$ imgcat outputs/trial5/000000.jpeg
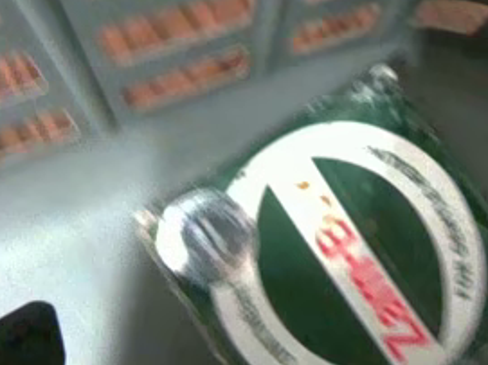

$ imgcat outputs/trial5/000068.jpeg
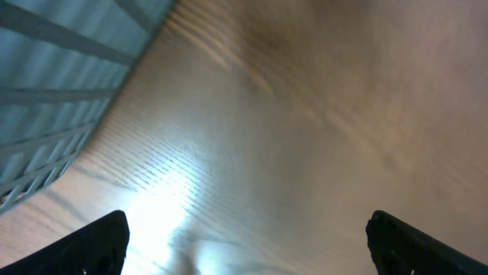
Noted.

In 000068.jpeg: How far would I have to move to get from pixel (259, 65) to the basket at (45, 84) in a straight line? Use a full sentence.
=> The segment joining pixel (259, 65) and the basket at (45, 84) has a length of 0.206 m.
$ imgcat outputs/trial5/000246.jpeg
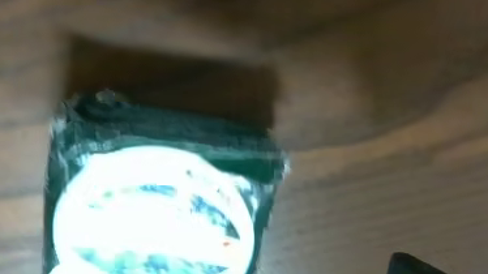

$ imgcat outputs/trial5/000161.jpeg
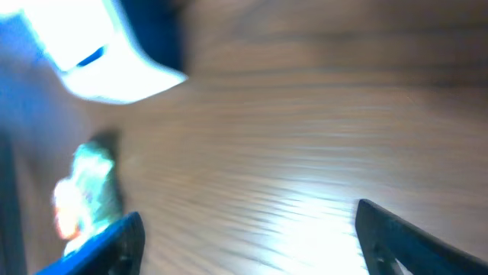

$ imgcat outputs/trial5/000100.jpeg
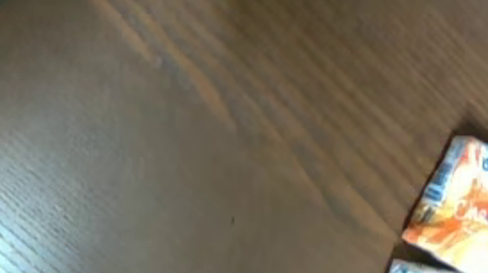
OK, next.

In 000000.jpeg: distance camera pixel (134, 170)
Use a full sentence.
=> The depth of pixel (134, 170) is 0.132 m.
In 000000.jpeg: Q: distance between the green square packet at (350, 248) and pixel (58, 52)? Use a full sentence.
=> The distance of the green square packet at (350, 248) from pixel (58, 52) is about 0.068 m.
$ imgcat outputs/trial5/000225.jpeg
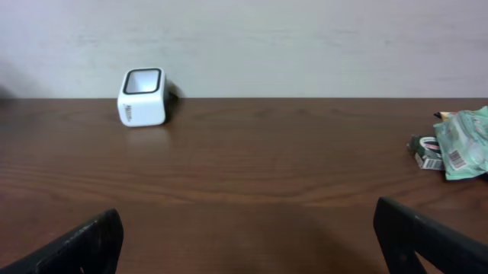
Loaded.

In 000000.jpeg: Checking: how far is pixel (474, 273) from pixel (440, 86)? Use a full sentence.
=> A string stretched from pixel (474, 273) to pixel (440, 86) would measure 0.047 m.
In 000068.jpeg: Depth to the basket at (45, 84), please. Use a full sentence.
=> The camera sees the basket at (45, 84) at a depth of 0.137 m.
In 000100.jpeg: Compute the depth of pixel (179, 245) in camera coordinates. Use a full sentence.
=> Pixel (179, 245) appears at a camera distance of 0.346 m.
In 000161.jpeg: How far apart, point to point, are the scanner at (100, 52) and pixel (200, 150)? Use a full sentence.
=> A string stretched from the scanner at (100, 52) to pixel (200, 150) would measure 0.113 m.
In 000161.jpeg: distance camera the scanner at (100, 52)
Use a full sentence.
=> The z-distance from the camera to the scanner at (100, 52) is 0.182 m.
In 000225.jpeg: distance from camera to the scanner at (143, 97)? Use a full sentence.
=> The scanner at (143, 97) is at a depth of 0.468 m.
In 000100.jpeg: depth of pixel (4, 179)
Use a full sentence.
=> The camera is separated from pixel (4, 179) by 0.324 m.
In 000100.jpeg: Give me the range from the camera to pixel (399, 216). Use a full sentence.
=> Pixel (399, 216) sits 0.371 m from the camera.
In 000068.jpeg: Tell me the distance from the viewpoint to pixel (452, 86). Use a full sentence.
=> Pixel (452, 86) lies at roughly 0.307 m from the camera.
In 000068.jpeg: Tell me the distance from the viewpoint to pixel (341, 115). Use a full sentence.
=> Looking through the camera, pixel (341, 115) is about 0.303 m away.
